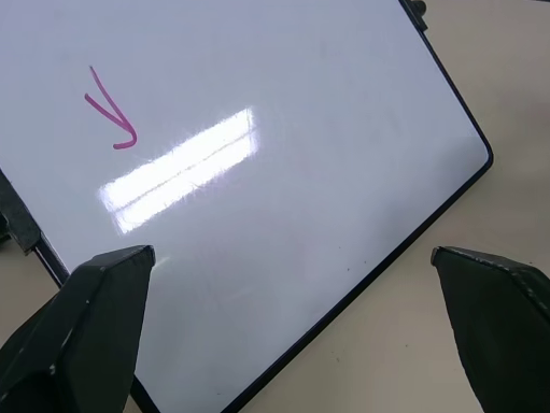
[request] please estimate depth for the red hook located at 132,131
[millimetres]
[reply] Approximately 174 millimetres
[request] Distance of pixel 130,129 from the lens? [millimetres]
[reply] Approximately 173 millimetres
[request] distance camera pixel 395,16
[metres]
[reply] Approximately 0.289 metres
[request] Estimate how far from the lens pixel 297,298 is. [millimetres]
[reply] Approximately 191 millimetres
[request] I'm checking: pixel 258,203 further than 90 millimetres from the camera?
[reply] Yes
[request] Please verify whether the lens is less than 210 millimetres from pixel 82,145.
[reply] Yes
